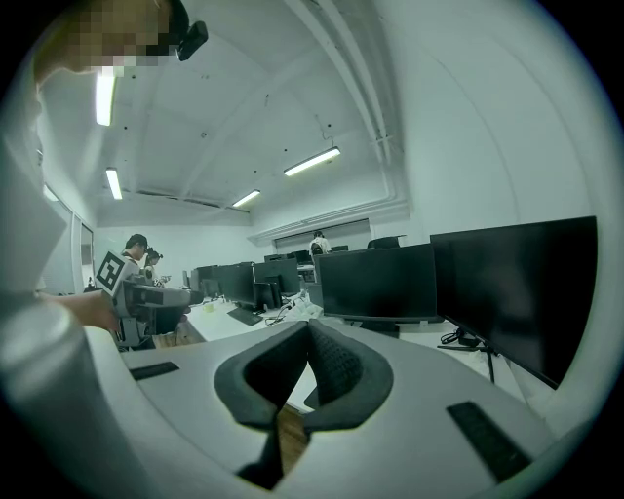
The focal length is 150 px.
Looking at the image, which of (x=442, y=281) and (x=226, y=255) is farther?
(x=226, y=255)

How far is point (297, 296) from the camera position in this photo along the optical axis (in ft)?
5.04

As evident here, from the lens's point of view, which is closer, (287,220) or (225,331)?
(225,331)

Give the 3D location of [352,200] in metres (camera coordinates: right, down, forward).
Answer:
(0.966, -1.087, 3.355)

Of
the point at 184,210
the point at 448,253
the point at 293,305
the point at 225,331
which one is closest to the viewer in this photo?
the point at 448,253

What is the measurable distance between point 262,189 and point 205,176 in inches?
64.89

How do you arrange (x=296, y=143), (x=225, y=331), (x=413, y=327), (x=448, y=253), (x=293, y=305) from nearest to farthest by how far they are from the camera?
(x=448, y=253)
(x=413, y=327)
(x=225, y=331)
(x=293, y=305)
(x=296, y=143)

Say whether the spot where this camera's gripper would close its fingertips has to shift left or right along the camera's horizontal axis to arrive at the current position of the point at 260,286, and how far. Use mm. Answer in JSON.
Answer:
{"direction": "left", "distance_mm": 452}

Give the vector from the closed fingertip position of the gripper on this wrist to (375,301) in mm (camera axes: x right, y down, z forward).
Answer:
(301, 203, 515)

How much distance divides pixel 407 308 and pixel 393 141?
3.03 m

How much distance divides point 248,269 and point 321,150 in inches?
117.99

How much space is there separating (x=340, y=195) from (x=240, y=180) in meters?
2.71

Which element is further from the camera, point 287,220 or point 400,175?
point 287,220

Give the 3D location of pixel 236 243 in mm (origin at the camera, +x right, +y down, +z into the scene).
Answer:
(-2545, -93, 4665)

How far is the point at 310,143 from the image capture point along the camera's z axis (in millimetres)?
2686

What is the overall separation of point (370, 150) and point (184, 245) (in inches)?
211.96

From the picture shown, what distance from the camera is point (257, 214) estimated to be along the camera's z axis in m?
4.98

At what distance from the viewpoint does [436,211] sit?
131.1cm

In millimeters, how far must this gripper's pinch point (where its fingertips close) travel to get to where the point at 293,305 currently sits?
1151

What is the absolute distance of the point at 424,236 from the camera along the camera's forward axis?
7.108 feet

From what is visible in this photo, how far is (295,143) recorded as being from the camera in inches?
104.22

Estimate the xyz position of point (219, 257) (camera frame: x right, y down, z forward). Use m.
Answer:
(-2.867, 0.371, 4.163)

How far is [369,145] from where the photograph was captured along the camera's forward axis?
8.855 feet

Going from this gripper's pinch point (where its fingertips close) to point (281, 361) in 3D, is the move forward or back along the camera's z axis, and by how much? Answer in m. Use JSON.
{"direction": "back", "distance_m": 0.036}

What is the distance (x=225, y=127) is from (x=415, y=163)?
112.85 inches

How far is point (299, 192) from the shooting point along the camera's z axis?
13.300 ft

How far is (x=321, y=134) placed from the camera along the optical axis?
2.44m
